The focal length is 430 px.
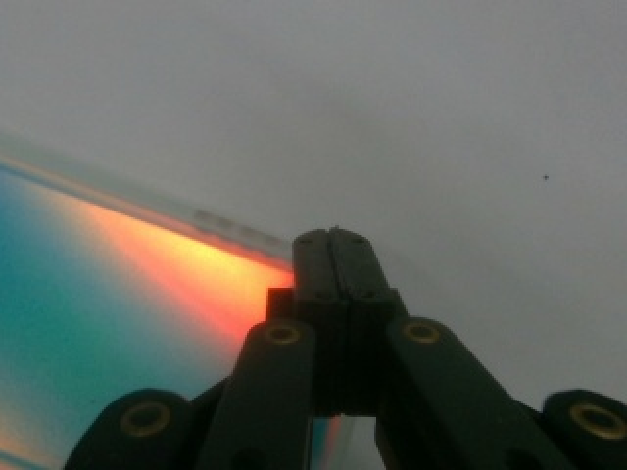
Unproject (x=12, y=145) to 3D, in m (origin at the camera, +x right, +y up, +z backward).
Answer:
(-0.090, 0.027, -0.122)

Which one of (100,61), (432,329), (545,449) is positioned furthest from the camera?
(100,61)

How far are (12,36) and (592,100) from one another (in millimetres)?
202

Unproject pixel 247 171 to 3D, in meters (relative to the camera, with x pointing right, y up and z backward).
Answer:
(-0.020, 0.020, -0.130)

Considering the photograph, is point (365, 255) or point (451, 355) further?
point (365, 255)

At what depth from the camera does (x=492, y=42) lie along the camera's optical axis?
0.16m

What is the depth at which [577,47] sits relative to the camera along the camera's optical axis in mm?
166

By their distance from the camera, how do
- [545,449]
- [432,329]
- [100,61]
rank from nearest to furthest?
[545,449], [432,329], [100,61]

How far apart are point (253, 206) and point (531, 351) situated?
89 mm

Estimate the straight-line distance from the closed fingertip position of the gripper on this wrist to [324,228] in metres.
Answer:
0.02

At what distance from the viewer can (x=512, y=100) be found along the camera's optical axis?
0.502ft

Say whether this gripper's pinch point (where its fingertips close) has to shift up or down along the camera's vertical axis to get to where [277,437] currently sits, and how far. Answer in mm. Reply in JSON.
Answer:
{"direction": "down", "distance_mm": 17}

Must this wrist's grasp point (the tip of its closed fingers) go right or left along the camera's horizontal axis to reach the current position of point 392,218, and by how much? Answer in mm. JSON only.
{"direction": "right", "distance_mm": 21}

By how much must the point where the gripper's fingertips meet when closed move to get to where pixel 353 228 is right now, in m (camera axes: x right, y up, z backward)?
(0.009, 0.008, -0.015)

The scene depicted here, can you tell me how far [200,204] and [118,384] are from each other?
5.3 centimetres

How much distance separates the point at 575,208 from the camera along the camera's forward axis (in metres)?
0.14

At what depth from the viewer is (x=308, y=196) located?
0.13m

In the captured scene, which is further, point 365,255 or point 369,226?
point 369,226

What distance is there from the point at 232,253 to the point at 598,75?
0.15 metres

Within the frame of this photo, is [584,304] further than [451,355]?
Yes

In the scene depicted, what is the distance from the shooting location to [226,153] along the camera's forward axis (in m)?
0.13

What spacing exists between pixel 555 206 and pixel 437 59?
6.5cm

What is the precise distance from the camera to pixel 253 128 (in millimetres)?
135

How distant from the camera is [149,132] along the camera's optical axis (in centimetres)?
13.0

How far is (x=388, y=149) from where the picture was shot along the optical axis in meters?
0.14

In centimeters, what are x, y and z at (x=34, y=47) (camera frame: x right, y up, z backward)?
(-9.3, 6.2, -13.5)

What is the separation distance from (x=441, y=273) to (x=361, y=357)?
59 mm
